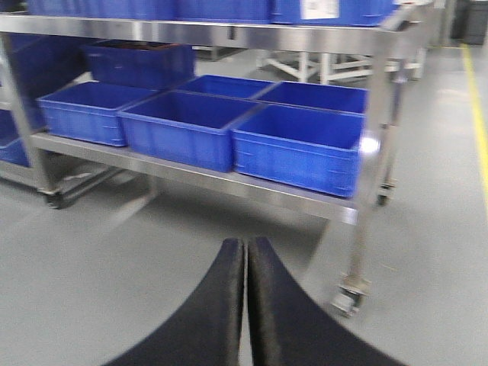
Prompt: Could you check which is nearer to the camera, the small blue bin located at (155,69) or the blue floor bin located at (302,148)?
Response: the blue floor bin

Prompt: The small blue bin located at (155,69), length end to end? Roughly is fine.
Response: 0.5 metres

Prompt: check: width of the small blue bin located at (155,69) < 0.4 metres?
Response: yes

